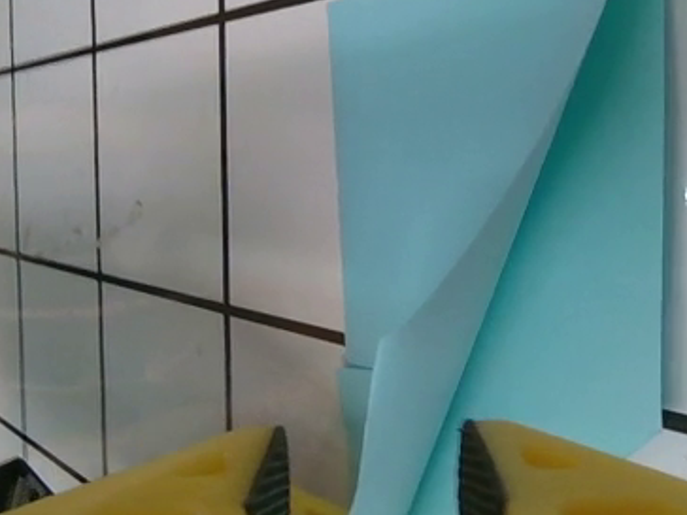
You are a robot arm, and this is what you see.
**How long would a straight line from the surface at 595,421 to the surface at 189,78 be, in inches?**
About 7.2 inches.

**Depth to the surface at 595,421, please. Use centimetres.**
The camera is 16.2 centimetres from the surface at 595,421.

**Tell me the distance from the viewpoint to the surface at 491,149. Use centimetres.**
Somewhere near 17.4 centimetres.

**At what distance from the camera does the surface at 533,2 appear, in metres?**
The depth is 0.161 metres.

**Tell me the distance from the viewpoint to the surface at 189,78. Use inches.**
Looks like 10.5 inches.

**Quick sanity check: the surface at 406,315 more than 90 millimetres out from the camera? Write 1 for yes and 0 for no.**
1

